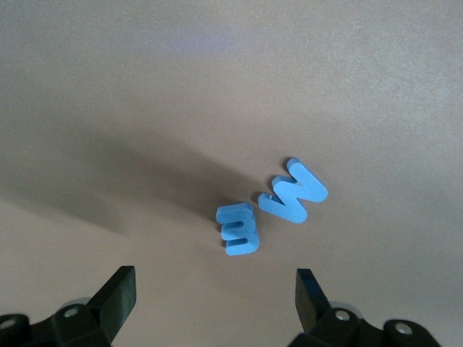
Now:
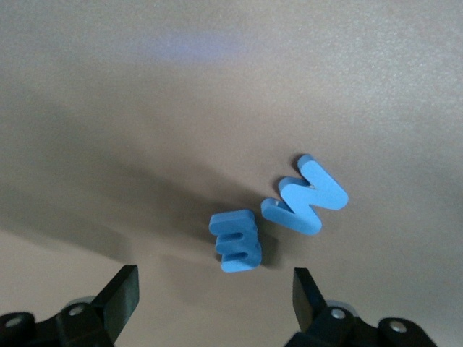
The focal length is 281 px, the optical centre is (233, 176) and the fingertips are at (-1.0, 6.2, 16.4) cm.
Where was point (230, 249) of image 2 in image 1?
[233, 235]
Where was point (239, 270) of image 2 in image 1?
[240, 253]
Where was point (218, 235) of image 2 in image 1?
[223, 224]
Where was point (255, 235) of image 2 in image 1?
[253, 223]
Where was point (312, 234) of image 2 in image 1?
[299, 222]
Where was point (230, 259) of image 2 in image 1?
[233, 244]
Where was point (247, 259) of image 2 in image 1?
[247, 244]
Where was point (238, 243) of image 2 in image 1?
[239, 230]
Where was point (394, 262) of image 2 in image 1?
[371, 247]
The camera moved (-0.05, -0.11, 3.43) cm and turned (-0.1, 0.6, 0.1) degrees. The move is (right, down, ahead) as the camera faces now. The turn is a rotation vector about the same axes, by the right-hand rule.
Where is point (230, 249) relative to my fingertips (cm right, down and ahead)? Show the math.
Same point in image 1: (233, 235)
Lens distortion: small
With the camera's turn undone = (233, 235) rotated by (0.1, -0.6, -0.1) degrees = (230, 234)
Shift in y = 234 - 249 = -15 px
Pixels from centre = 234 - 176 = 58 px
Depth = (focal length * move down - pixels from centre * move ahead) / shift = (281 * (-0.11) - 58 * 3.43) / (-15) = (-30.91 - 198.94) / (-15) = -229.85 / (-15) = 15.3 cm
Right of the camera = (x - centre x) * depth / focal length = (230 - 233) * 15.3 / 281 = -0.2 cm
Down from the camera = (y - centre y) * depth / focal length = (249 - 176) * 15.3 / 281 = 4.0 cm
Offset = (right, down, depth) - fingertips = (-0.2, 4.0, 15.3) - (-1.0, 6.2, 16.4) = (0.8, -2.2, -1.1) cm
Would closing now pinch that exact spot? no
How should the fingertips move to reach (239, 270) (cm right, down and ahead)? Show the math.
Same point in image 1: (240, 253)
Lens distortion: small
With the camera's turn undone = (240, 253) rotated by (0.1, -0.6, -0.1) degrees = (237, 252)
Shift in y = 252 - 270 = -18 px
Pixels from centre = 252 - 176 = 76 px
Depth = (focal length * move down - pixels from centre * move ahead) / shift = (281 * (-0.11) - 76 * 3.43) / (-18) = (-30.91 - 260.68) / (-18) = -291.59 / (-18) = 16.2 cm
Right of the camera = (x - centre x) * depth / focal length = (239 - 233) * 16.2 / 281 = 0.3 cm
Down from the camera = (y - centre y) * depth / focal length = (270 - 176) * 16.2 / 281 = 5.4 cm
Offset = (right, down, depth) - fingertips = (0.3, 5.4, 16.2) - (-1.0, 6.2, 16.4) = (1.3, -0.8, -0.2) cm
Would closing now pinch that exact spot? yes
